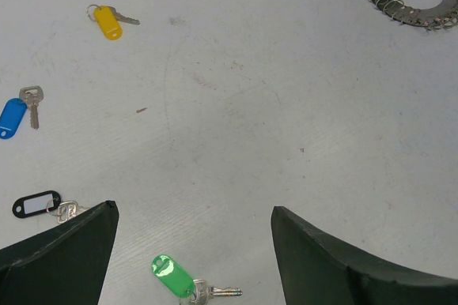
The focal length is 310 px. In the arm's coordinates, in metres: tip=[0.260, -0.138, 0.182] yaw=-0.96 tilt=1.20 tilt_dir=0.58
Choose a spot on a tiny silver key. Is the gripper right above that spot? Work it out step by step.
Tiny silver key: at (32, 95)
Spot straight below the gripper: (190, 246)
Gap right in the picture: about -0.182 m
Gap up in the picture: about 0.163 m
Picture right, in the arm's axes = (cos(yaw), sin(yaw)) = (cos(-0.96), sin(-0.96)) = (0.574, -0.819)
Picture up, in the arm's axes = (-sin(yaw), cos(yaw)) = (0.819, 0.574)
Move = gap right * picture right + gap up * picture up = -0.182 * (0.574, -0.819) + 0.163 * (0.819, 0.574) = (0.029, 0.243) m
Target = tip + move = (0.260, -0.138) + (0.029, 0.243) = (0.289, 0.105) m
Distance to move = sqrt(0.029^2 + 0.243^2) = 0.245 m
Lined up (within 0.02 m)? 0.245 >= 0.02, so no
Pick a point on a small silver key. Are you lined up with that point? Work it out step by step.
Small silver key: at (206, 292)
Spot straight below the gripper: (190, 246)
Gap right in the picture: about 0.016 m
Gap up in the picture: about -0.044 m
Picture right, in the arm's axes = (cos(yaw), sin(yaw)) = (cos(-0.96), sin(-0.96)) = (0.574, -0.819)
Picture up, in the arm's axes = (-sin(yaw), cos(yaw)) = (0.819, 0.574)
Move = gap right * picture right + gap up * picture up = 0.016 * (0.574, -0.819) + (-0.044) * (0.819, 0.574) = (-0.027, -0.038) m
Target = tip + move = (0.260, -0.138) + (-0.027, -0.038) = (0.233, -0.176) m
Distance to move = sqrt((-0.027)^2 + (-0.038)^2) = 0.047 m
Lined up (within 0.02 m)? 0.047 >= 0.02, so no
